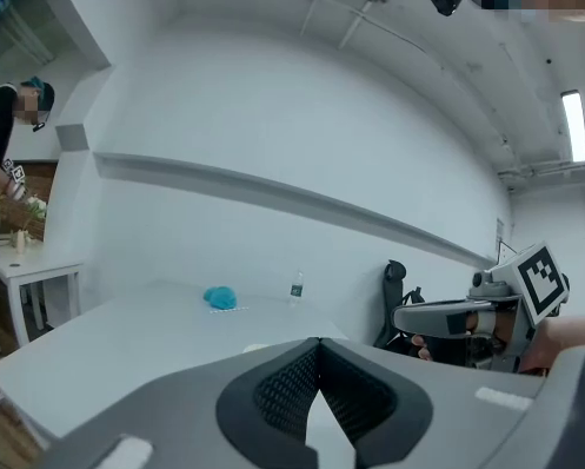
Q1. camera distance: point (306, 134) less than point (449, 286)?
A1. yes

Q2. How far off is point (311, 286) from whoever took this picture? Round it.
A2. 1.3 m

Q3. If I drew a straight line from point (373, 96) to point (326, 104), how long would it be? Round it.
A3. 0.5 m

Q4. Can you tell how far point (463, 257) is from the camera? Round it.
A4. 1.6 m

